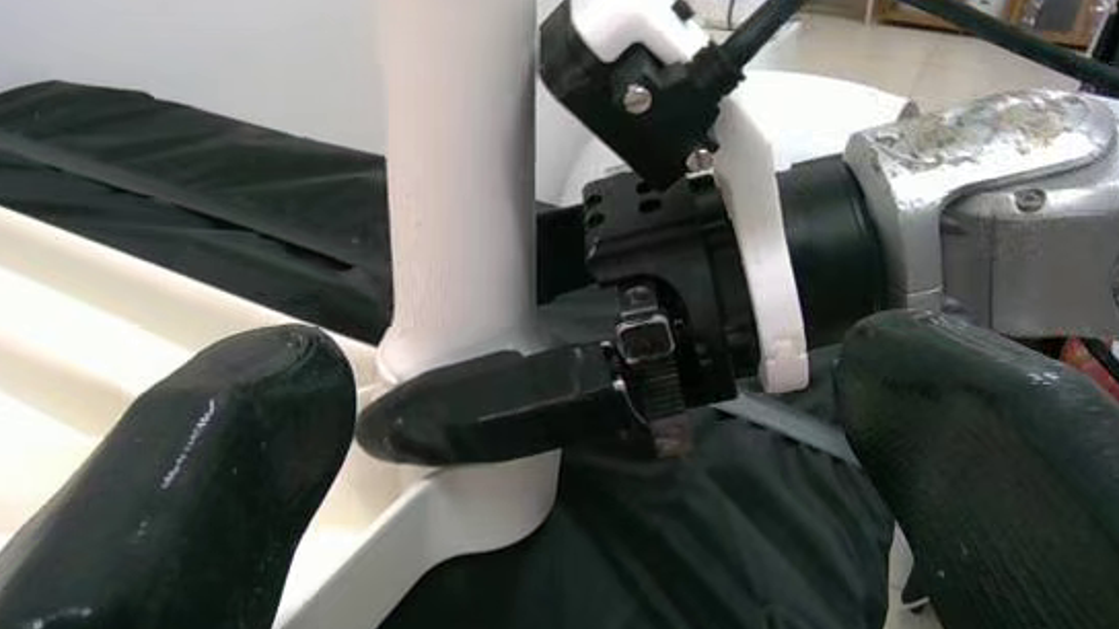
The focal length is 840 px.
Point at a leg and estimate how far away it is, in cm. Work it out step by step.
Position in the image: (455, 68)
Endpoints: (386, 91), (534, 88)
Apparent size = sqrt((534 - 386)**2 + (91 - 88)**2) = 148 px
Real size ~ 3.2 cm
Distance = focal length * real size / apparent size = 840 * 3.2 / 148 = 18.2 cm
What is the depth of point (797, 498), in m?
0.250
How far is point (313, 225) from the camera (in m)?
0.367
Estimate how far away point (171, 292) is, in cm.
25.6
